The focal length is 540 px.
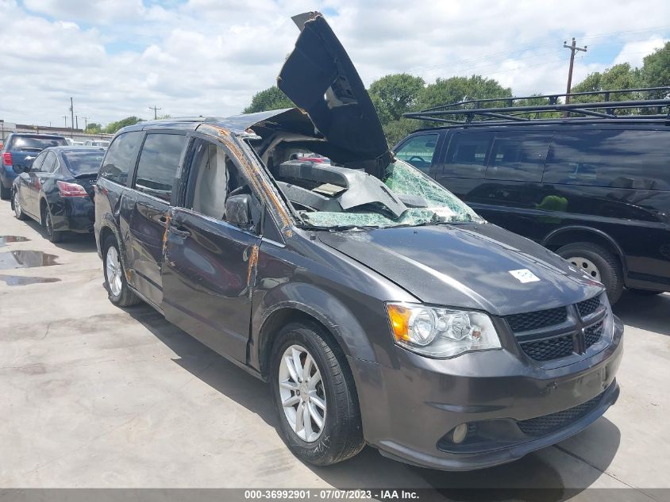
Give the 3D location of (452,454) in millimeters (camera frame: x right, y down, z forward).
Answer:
(535, 926, 2453)

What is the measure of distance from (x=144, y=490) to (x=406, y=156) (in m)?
5.82

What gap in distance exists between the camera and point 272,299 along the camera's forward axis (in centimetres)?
312

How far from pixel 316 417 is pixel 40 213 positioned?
8486mm

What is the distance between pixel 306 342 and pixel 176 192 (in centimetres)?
195

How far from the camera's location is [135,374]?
13.7 feet

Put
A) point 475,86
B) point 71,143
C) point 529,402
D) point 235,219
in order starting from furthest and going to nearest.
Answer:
point 475,86 → point 71,143 → point 235,219 → point 529,402

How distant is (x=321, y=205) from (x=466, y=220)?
44.8 inches

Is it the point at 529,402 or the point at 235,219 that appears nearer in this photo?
the point at 529,402

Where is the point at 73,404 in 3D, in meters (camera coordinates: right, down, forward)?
(-1.78, 1.04, 3.68)

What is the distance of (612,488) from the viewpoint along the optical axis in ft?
9.59

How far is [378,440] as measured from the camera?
259 centimetres

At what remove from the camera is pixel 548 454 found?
320cm

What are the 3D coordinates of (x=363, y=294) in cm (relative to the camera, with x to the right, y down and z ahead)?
(14, 21, 265)

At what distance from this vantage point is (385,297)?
102 inches

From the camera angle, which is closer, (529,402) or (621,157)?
(529,402)

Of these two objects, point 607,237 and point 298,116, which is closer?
point 298,116

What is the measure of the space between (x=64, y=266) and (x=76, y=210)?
4.21ft

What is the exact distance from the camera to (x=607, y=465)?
3124 mm

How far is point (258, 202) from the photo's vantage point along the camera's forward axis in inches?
134

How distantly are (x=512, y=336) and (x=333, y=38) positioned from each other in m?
2.33

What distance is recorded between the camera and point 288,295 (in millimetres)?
3000

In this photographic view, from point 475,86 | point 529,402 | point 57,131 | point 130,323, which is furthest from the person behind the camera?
point 57,131
